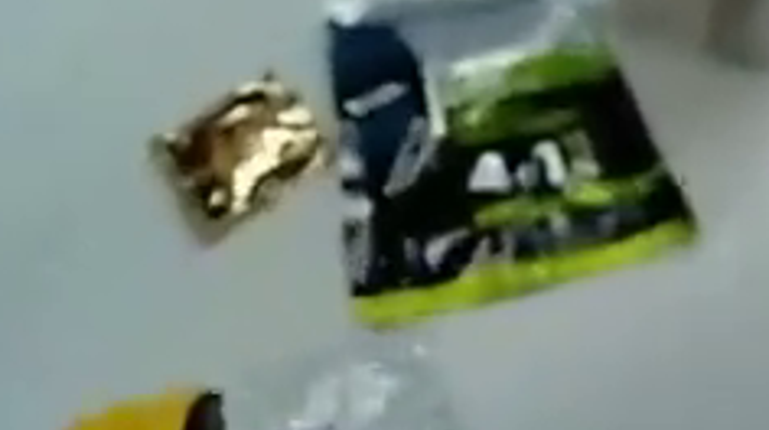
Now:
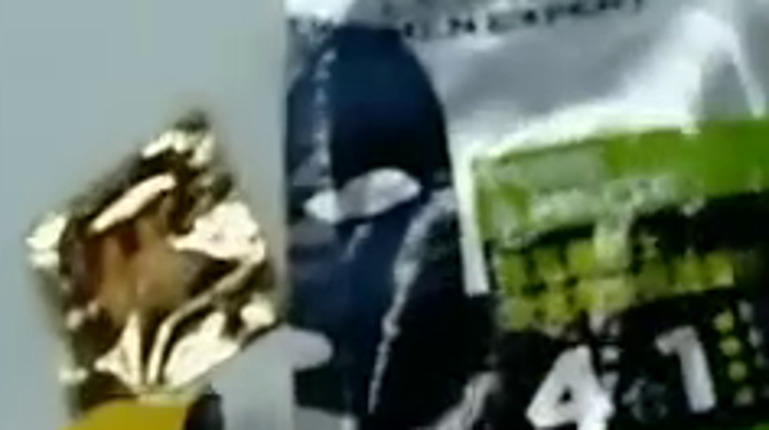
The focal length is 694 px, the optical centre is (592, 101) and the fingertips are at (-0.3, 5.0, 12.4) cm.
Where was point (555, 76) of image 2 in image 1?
[479, 39]
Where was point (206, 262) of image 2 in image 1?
[284, 140]
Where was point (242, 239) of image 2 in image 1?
[307, 126]
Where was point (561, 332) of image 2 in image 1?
[485, 149]
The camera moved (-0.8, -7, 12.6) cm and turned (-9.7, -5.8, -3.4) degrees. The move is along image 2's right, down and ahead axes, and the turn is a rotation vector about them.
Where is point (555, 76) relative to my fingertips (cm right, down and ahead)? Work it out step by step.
In image 1: (479, 39)
Lens distortion: small
Corrected for the turn = (479, 39) rotated by (9.7, 5.8, 3.4) degrees = (555, -86)
Disparity in y = -86 - 76 = -162 px
Pixels from centre = -86 - 101 = -187 px
Depth = (focal length * move down - pixels from centre * move ahead) / disparity = (694 * (-7) - (-187) * 12.6) / (-162) = (-4858 - (-2356.2)) / (-162) = -2501.8 / (-162) = 15.4 cm
Right of the camera = (x - centre x) * depth / focal length = (555 - 592) * 15.4 / 694 = -0.8 cm
Down from the camera = (y - centre y) * depth / focal length = (76 - 101) * 15.4 / 694 = -0.6 cm
Offset = (right, down, depth) - fingertips = (-0.8, -0.6, 15.4) - (-0.3, 5.0, 12.4) = (-0.5, -5.6, 3.0) cm
Between the fingers? no
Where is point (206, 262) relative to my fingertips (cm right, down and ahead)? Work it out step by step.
In image 1: (284, 140)
Lens distortion: significant, but it mostly cancels in the depth
Corrected for the turn = (284, 140) rotated by (9.7, 5.8, 3.4) degrees = (365, 7)
Disparity in y = 7 - 262 = -255 px
Pixels from centre = 7 - 101 = -94 px
Depth = (focal length * move down - pixels from centre * move ahead) / disparity = (694 * (-7) - (-94) * 12.6) / (-255) = (-4858 - (-1184.4)) / (-255) = -3673.6 / (-255) = 14.4 cm
Right of the camera ~ -9.2 cm
Down from the camera ~ 3.8 cm
Offset = (right, down, depth) - fingertips = (-9.2, 3.8, 14.4) - (-0.3, 5.0, 12.4) = (-8.9, -1.2, 2.0) cm
Between the fingers? no
